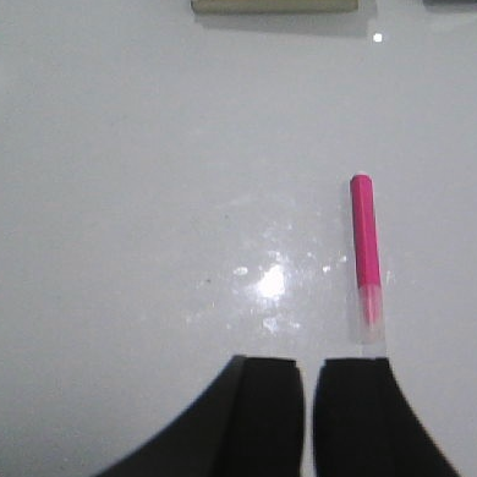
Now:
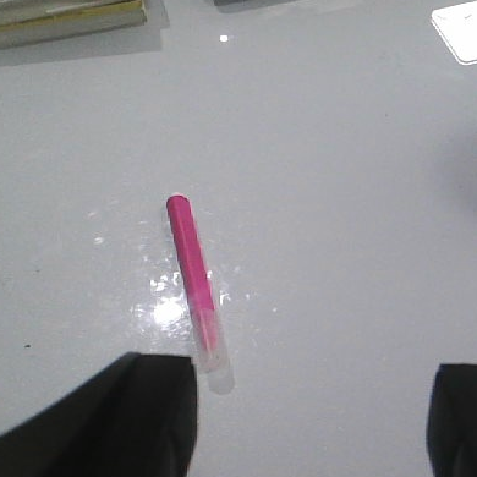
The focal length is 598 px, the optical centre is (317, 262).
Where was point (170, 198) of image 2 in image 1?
[356, 176]
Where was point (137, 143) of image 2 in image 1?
[331, 120]
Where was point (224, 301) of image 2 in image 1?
[390, 281]
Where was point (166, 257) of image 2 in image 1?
[343, 228]
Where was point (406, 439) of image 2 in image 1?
out of view
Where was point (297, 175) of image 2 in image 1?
out of view
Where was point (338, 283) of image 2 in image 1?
out of view
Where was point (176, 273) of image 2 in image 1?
[350, 245]
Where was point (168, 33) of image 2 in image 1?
[374, 23]
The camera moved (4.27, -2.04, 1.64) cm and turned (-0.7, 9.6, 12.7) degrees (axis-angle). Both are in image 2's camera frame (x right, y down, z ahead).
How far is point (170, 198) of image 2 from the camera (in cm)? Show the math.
Match in image 1: (356, 176)
Lens distortion: small
With the camera's turn undone = (356, 176) rotated by (0.7, -9.6, -12.7) degrees = (235, 173)
Parallax in x = 235 − 170 = 65 px
Pixels from centre = 235 − 317 = -82 px
Depth = (focal length × move right − pixels from centre × move ahead) / parallax = (598 × 4.27 − (-82) × 1.64) / 65 = (2553.46 − (-134.48)) / 65 = 2687.94 / 65 = 41.4 cm
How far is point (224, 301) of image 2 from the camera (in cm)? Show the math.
Match in image 1: (390, 281)
Lens distortion: small
With the camera's turn undone = (390, 281) rotated by (0.7, -9.6, -12.7) degrees = (292, 268)
Parallax in x = 292 − 224 = 68 px
Pixels from centre = 292 − 317 = -25 px
Depth = (focal length × move right − pixels from centre × move ahead) / parallax = (598 × 4.27 − (-25) × 1.64) / 68 = (2553.46 − (-41)) / 68 = 2594.46 / 68 = 38.2 cm
